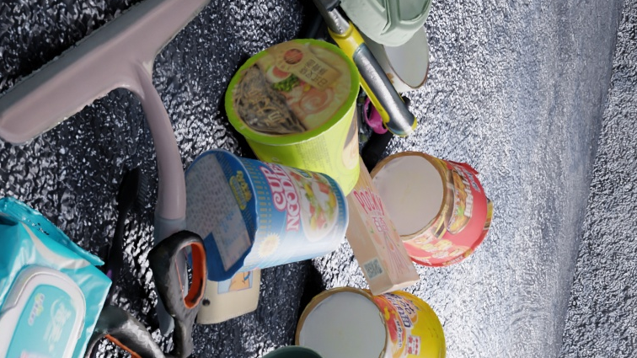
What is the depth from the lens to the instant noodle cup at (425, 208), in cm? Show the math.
Opposite edges: (404, 151), (459, 262)
True size across the line of sight ≈ 14.9 cm
Size in the image = √((459 − 404)² + (262 − 151)²) = 124 px
Focal length ≈ 770 px
Depth = focal length × true size / size in the image = 770 × 14.9 / 124 = 92.5 cm
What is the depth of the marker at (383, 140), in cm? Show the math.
Opposite edges: (405, 95), (368, 169)
True size across the line of sight ≈ 10.1 cm
Size in the image = √((405 − 368)² + (169 − 95)²) = 83 px
Depth = focal length × true size / size in the image = 770 × 10.1 / 83 = 93.7 cm
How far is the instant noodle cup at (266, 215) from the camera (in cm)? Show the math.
Opposite edges: (186, 215), (347, 215)
True size across the line of sight ≈ 12.5 cm
Size in the image = 347 − 186 = 161 px
Depth = focal length × true size / size in the image = 770 × 12.5 / 161 = 59.8 cm
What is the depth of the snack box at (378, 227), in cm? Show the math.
Opposite edges: (359, 163), (417, 281)
True size across the line of sight ≈ 13.7 cm
Size in the image = √((417 − 359)² + (281 − 163)²) = 131 px
Depth = focal length × true size / size in the image = 770 × 13.7 / 131 = 80.5 cm
